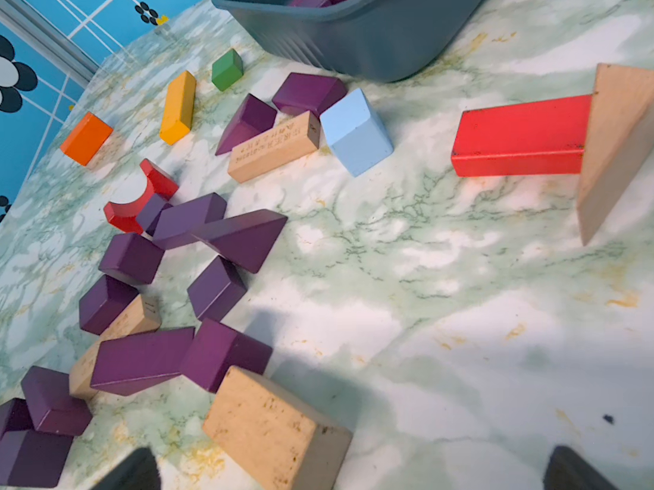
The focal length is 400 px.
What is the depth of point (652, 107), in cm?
14.6
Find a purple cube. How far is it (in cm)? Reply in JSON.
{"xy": [221, 350], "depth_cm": 19.6}
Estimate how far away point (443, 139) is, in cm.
22.5
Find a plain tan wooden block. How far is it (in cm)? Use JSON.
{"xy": [288, 445], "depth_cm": 15.3}
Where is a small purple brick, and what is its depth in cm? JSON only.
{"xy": [30, 456], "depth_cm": 24.7}
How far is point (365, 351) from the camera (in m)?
0.19
